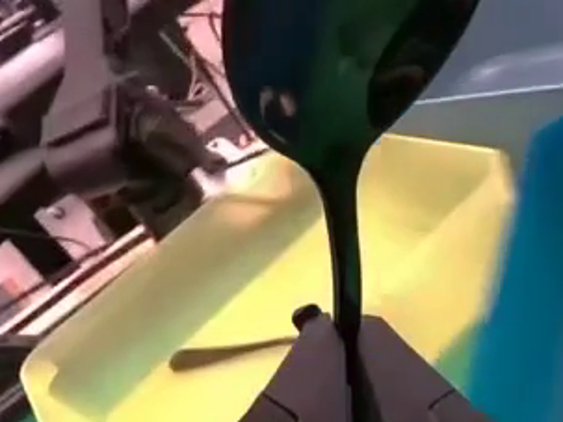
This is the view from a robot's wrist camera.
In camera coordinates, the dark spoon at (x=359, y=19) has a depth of 3.4 inches.
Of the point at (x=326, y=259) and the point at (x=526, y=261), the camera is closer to the point at (x=526, y=261).
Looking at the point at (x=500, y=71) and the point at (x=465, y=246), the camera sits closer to the point at (x=465, y=246).
